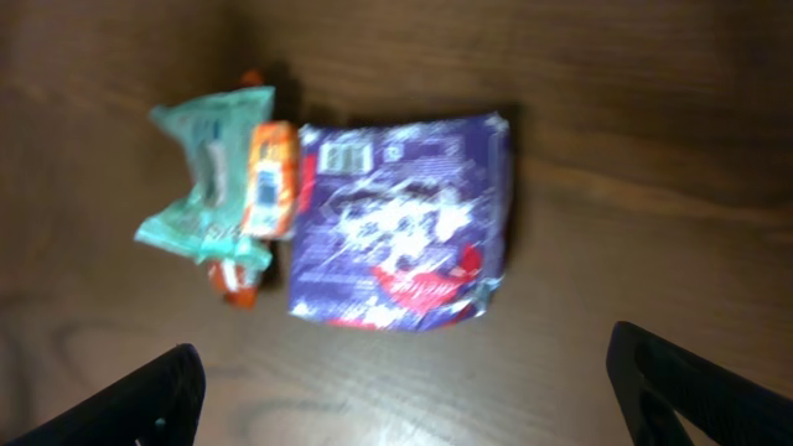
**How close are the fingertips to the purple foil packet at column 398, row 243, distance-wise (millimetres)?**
123 millimetres away.

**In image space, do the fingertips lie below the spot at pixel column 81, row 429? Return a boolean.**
False.

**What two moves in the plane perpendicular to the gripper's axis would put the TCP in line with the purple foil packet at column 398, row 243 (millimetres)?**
Move 2 millimetres right and 29 millimetres down.

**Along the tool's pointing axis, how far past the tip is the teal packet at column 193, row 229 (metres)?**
0.163 metres.

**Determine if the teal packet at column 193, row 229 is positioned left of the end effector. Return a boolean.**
true

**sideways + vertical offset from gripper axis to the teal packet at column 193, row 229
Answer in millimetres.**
Shift 131 millimetres left and 43 millimetres down.

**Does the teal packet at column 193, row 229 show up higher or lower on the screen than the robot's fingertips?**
The teal packet at column 193, row 229 is higher in the shot.

